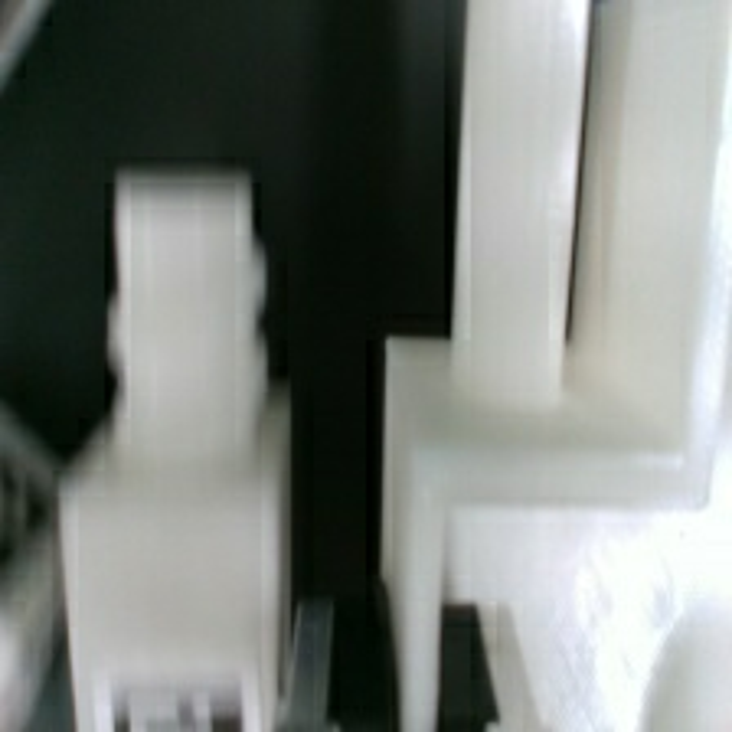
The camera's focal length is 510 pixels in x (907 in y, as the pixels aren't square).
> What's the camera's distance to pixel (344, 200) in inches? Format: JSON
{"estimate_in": 3.9}
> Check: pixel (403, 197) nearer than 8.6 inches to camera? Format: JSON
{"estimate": true}
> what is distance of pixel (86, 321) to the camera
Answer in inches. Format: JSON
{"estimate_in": 3.9}
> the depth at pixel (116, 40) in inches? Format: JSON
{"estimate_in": 3.6}
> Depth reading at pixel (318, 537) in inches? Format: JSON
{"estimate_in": 4.3}
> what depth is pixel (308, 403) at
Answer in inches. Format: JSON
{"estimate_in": 4.1}
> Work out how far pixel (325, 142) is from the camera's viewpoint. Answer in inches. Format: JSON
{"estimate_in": 3.9}
